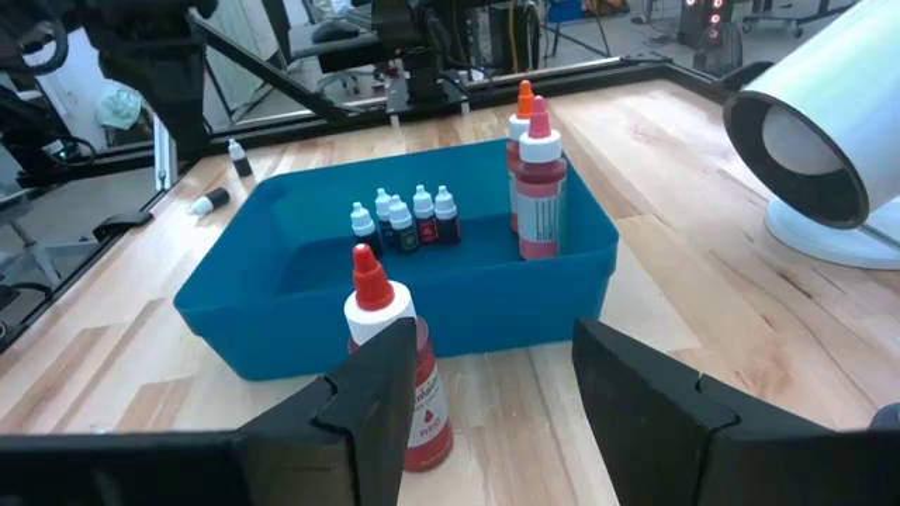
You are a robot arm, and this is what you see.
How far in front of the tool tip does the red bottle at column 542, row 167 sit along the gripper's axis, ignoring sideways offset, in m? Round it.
0.21 m
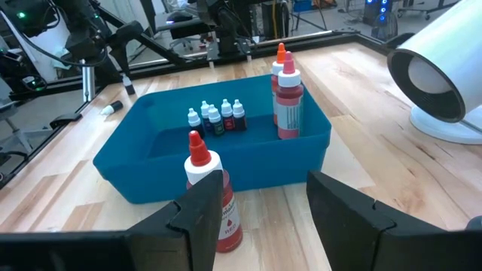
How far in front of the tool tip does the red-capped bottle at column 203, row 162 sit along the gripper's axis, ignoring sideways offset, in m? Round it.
0.06 m
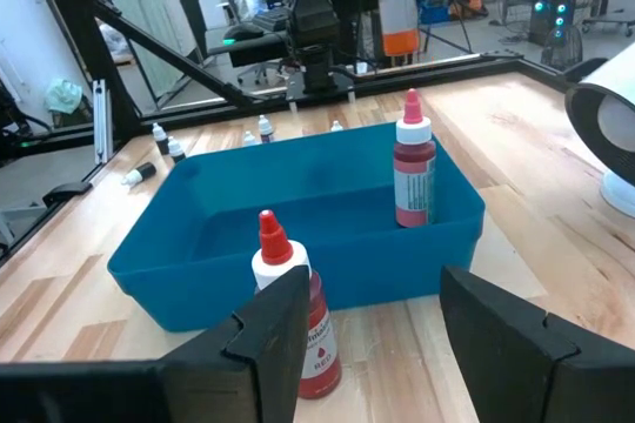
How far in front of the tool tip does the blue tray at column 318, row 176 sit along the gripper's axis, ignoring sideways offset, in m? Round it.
0.30 m
